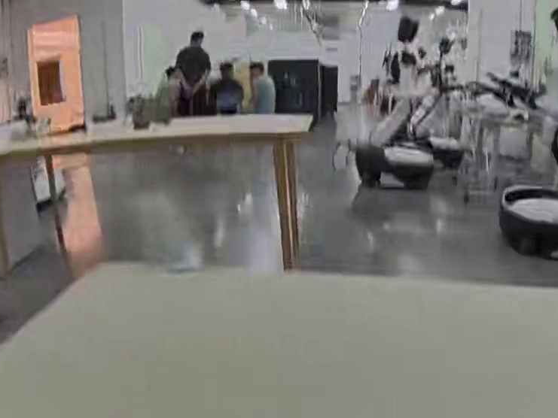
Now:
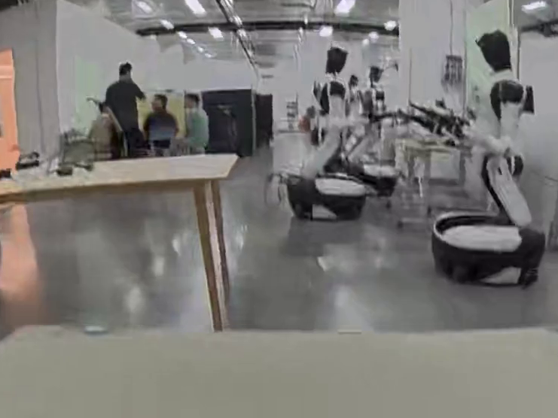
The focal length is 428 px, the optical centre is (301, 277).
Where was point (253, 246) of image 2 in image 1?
[318, 212]
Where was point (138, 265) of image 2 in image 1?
[200, 231]
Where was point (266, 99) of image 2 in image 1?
[331, 71]
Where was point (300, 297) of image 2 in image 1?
[367, 260]
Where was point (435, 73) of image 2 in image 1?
[504, 48]
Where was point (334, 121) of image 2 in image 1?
[404, 90]
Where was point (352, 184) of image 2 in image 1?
[421, 154]
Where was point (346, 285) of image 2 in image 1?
[413, 252]
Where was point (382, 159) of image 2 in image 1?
[449, 133]
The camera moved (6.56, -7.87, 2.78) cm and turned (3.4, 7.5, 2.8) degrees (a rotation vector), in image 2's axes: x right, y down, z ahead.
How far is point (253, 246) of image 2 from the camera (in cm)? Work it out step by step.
In image 1: (318, 212)
Lens distortion: small
Without the rotation = (318, 212) rotated by (-3.4, -7.5, -2.8) degrees = (259, 238)
Parallax in y = 238 - 246 = -8 px, too small to triangulate
Estimated depth ~ 329.1 cm
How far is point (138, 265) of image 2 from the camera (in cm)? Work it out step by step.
In image 1: (200, 231)
Lens distortion: too large to triangulate
Estimated depth ~ 294.8 cm
